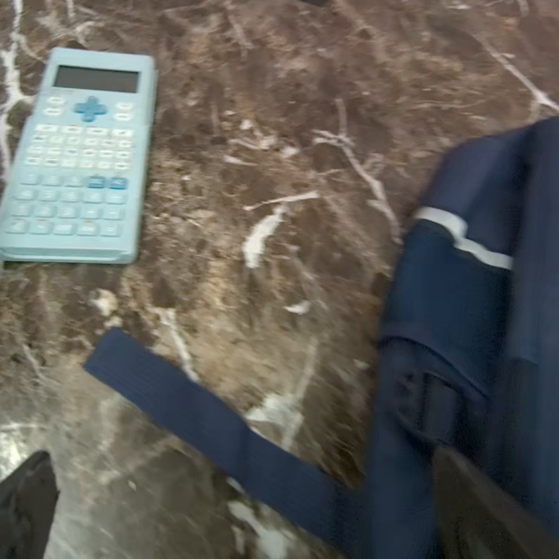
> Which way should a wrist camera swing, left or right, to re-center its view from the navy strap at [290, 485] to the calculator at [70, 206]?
Left
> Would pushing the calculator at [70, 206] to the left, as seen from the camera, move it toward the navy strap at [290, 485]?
No
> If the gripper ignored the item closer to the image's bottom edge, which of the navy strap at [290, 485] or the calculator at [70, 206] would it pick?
The calculator
